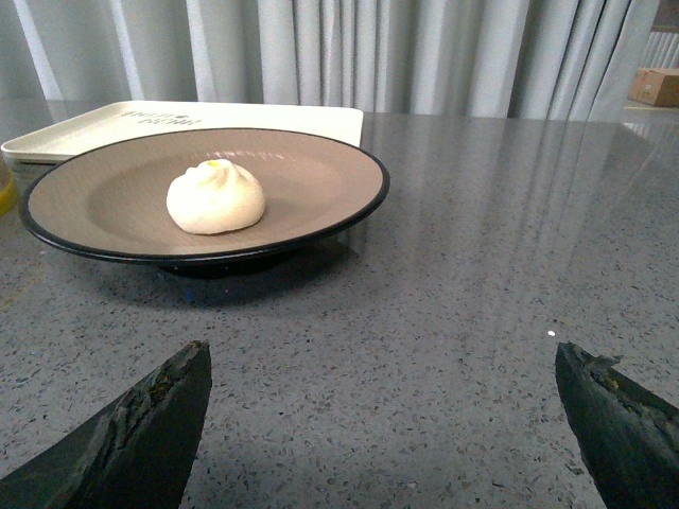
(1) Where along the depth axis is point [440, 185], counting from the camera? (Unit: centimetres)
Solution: 40.9 cm
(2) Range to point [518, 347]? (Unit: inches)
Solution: 8.2 in
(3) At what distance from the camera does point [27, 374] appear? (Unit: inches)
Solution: 7.3 in
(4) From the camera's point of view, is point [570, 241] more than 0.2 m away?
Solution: yes
